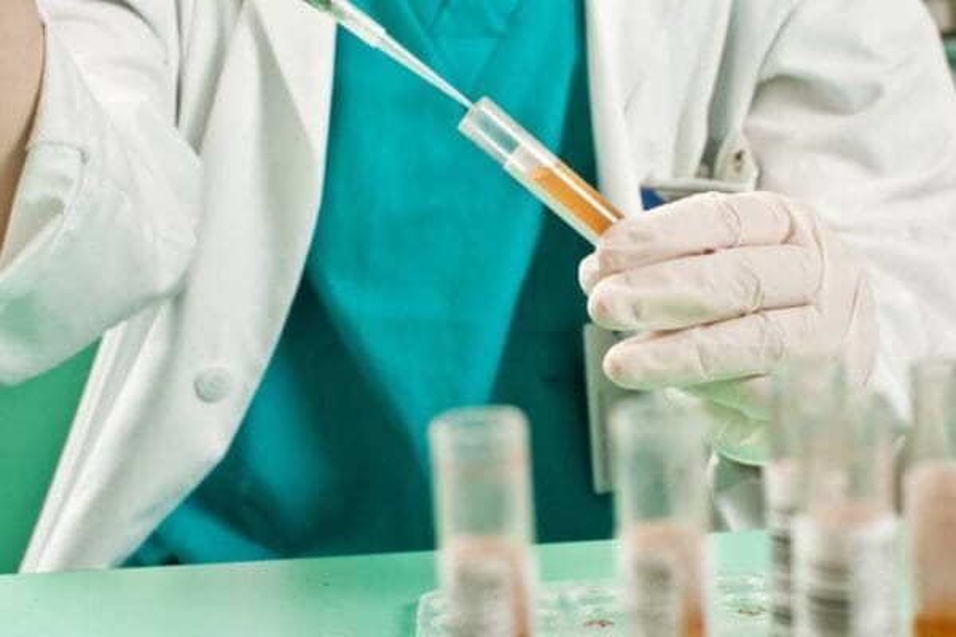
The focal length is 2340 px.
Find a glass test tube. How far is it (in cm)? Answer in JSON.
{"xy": [539, 171], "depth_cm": 84.3}
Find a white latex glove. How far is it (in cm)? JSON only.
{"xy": [730, 301], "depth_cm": 84.3}
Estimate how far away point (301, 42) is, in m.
1.005
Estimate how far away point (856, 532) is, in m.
0.610
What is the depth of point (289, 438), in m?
1.011
